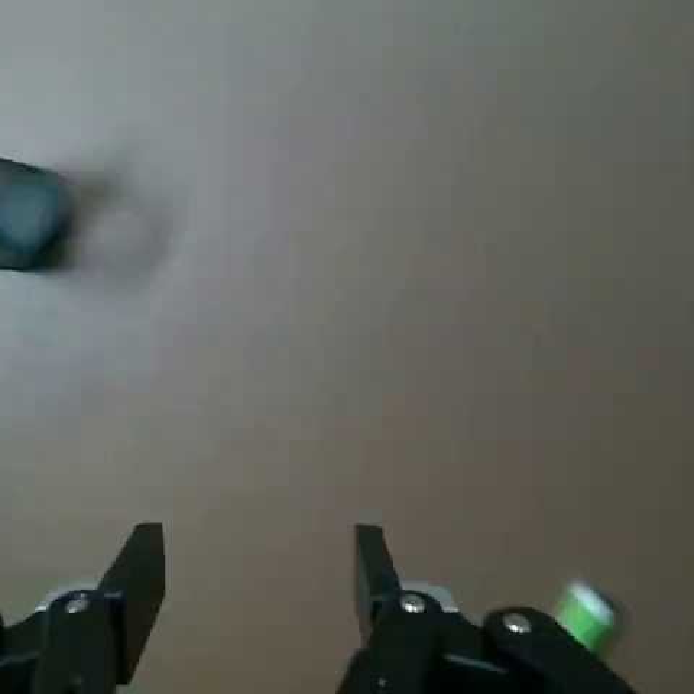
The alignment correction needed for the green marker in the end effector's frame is 17.5 cm right and 11.4 cm down.
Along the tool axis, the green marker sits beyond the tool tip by 15.0 cm.
